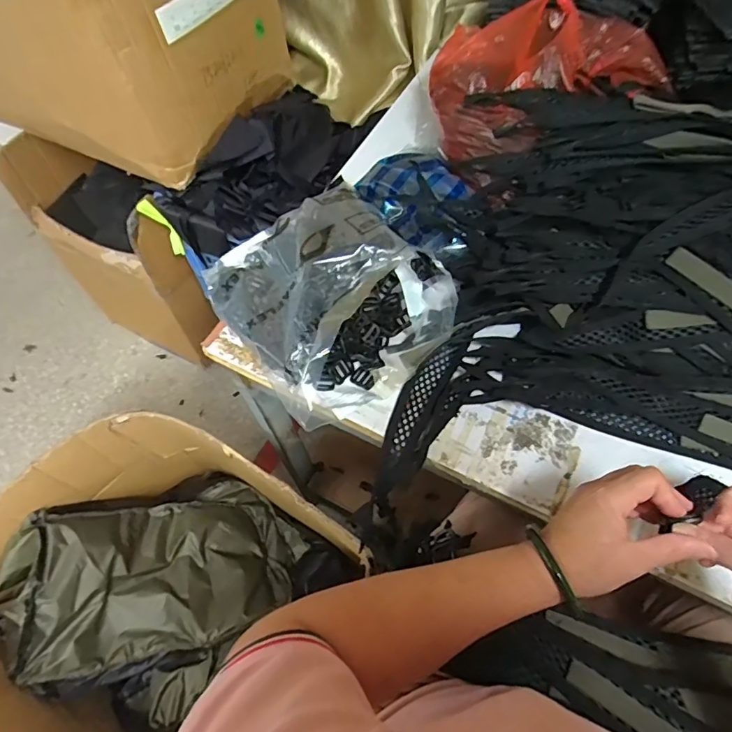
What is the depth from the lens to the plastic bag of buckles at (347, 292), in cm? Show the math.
Edges: (275, 221), (401, 388)
Actual size across the view ≈ 25.4 cm
Size in pixels = √((401 - 275)² + (388 - 221)²) = 209 px
Focal length ≈ 490 px
Distance from the camera = focal length · actual size / size in pixels = 490 · 25.4 / 209 = 59.6 cm
